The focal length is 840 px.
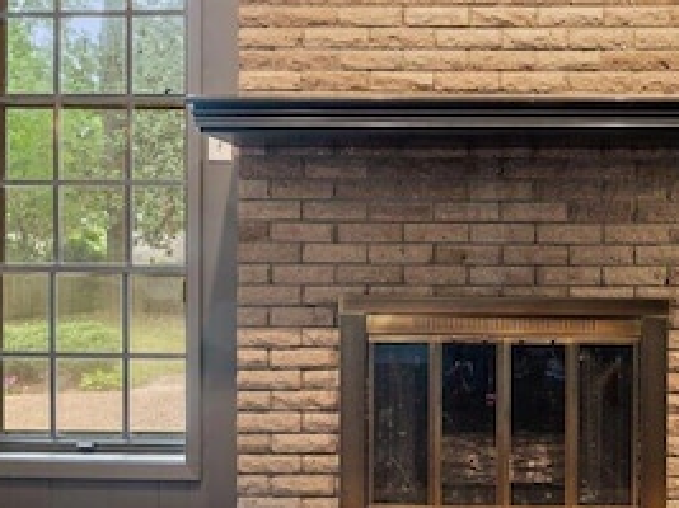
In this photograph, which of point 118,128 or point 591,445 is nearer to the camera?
point 591,445

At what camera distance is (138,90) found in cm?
314

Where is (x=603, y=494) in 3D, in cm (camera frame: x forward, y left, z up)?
(256, -84, -77)

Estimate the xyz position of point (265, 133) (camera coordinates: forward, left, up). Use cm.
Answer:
(253, 20, 35)

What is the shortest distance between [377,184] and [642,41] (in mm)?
973

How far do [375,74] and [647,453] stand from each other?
4.92 ft

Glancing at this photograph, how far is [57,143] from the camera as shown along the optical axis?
3.22m

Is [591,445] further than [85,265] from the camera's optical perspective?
No

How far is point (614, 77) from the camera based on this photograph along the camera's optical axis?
8.46ft

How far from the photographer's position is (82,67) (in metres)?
3.20

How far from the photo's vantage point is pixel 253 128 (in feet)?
8.05

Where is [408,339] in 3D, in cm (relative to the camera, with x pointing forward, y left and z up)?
(269, -23, -27)

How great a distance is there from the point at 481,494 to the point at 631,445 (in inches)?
19.8

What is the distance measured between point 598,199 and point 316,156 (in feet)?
3.05

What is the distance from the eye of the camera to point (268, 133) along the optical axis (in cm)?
253

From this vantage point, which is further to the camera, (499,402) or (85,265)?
(85,265)

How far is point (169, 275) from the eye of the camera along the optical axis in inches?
123

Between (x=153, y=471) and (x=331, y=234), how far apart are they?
3.33ft

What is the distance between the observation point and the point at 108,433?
3.17m

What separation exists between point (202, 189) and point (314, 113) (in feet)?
2.32

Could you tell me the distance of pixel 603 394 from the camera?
257 cm
